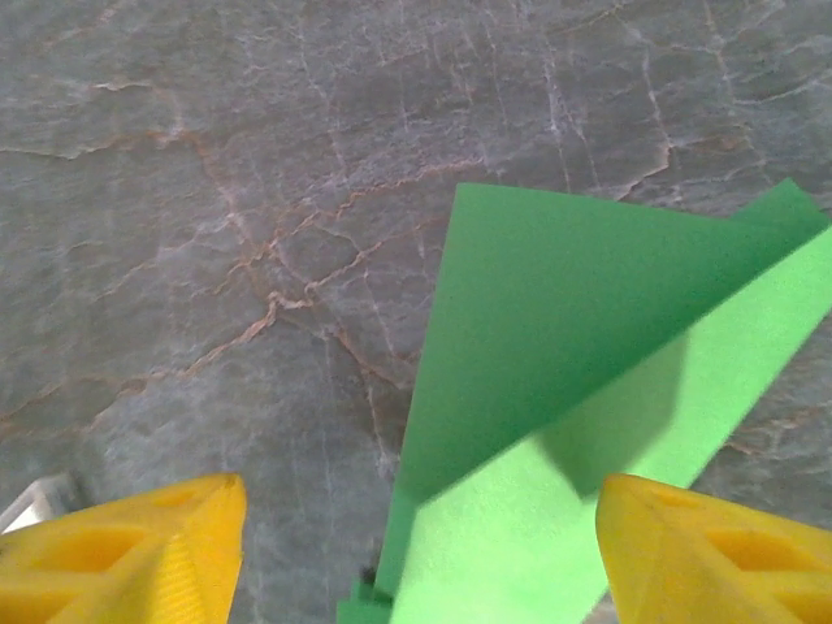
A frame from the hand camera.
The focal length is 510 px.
**How far does the arm still need to advance before the fingertips are even with the green paper sheet located at (605,338), in centimeters?**
1.9 cm

**Left or right of the gripper: the green paper sheet located at (605,338)?**
Right

